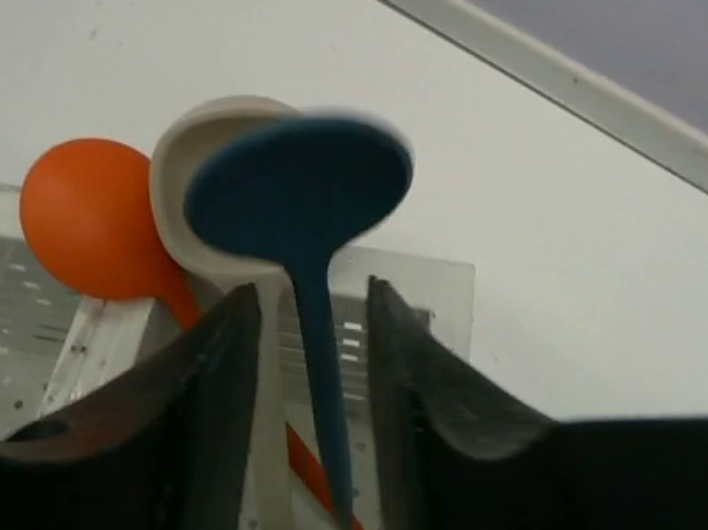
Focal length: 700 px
Quick one: tapping the beige spoon @ (185,132) to move it nearer the blue spoon @ (298,189). right or left side, as seen in the image? Answer: left
If the camera image is displayed rotated a half-turn, which side, right or left, would the blue spoon @ (298,189) be on relative to the beige spoon @ (185,132)? Answer: left
From the camera's view, which way, left or right, would the gripper need to slide to meet the orange spoon @ (87,220)? Answer: left
